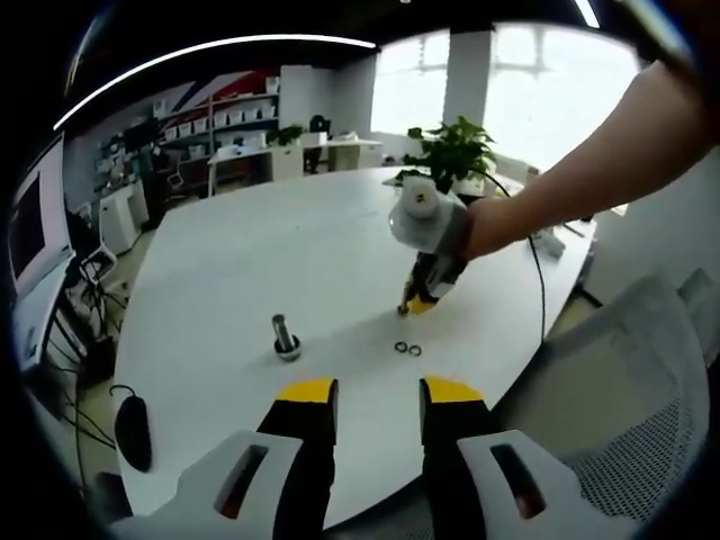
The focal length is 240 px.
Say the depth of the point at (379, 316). About 36.3 cm.
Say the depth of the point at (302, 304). About 37.1 cm.
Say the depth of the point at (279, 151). About 243.6 cm.
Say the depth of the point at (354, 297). About 39.4 cm.
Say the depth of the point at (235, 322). About 32.4 cm.
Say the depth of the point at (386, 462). About 18.9 cm.
